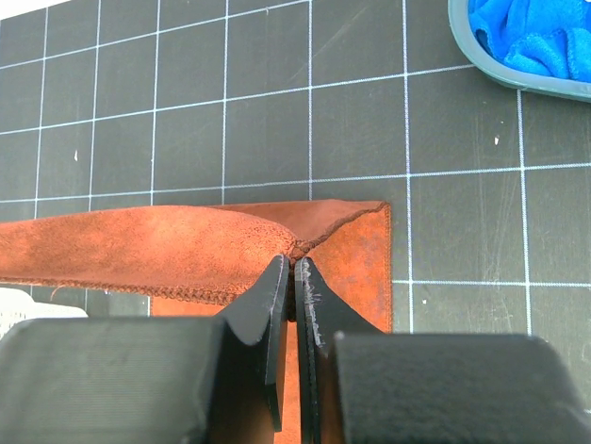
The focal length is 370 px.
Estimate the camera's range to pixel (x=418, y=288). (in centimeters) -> approximately 36.8 cm
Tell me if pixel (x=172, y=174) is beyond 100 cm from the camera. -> no
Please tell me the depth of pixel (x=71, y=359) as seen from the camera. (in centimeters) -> approximately 3.2 cm
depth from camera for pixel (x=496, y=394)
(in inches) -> approximately 1.2 in
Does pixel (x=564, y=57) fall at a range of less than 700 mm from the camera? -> yes
